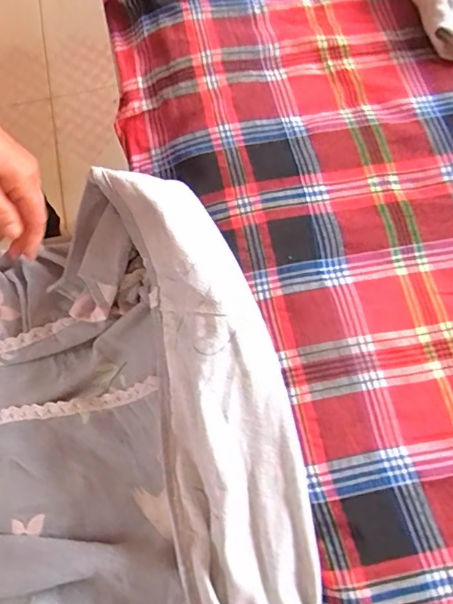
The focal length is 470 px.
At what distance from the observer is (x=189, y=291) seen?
403mm

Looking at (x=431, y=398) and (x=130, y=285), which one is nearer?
(x=431, y=398)

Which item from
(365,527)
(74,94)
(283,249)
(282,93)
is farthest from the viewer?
(74,94)

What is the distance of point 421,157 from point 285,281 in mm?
197

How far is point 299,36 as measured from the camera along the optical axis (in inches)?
20.35

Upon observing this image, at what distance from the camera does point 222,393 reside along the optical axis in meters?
0.402

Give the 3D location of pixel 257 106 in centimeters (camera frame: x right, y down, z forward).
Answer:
(3.1, -20.7, 48.8)

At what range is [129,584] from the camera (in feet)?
1.410

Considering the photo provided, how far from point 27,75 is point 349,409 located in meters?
1.131

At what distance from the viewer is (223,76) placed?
0.488 meters

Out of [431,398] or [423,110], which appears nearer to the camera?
[431,398]

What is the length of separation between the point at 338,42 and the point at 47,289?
424 mm

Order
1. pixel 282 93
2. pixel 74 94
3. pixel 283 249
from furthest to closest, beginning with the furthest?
pixel 74 94 > pixel 282 93 > pixel 283 249

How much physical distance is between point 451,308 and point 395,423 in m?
0.119

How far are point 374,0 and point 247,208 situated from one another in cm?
30.9

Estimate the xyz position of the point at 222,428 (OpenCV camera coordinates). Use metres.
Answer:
(-0.005, 0.101, 0.398)

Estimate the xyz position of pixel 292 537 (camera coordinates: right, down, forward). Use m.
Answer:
(0.048, 0.177, 0.385)

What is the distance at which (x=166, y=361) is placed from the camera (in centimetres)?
43.6

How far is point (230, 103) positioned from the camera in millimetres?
485

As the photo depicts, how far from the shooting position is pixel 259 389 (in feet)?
1.307

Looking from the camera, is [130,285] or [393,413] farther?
[130,285]

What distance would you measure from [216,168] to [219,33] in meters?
0.162

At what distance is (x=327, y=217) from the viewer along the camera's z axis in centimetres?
46.5
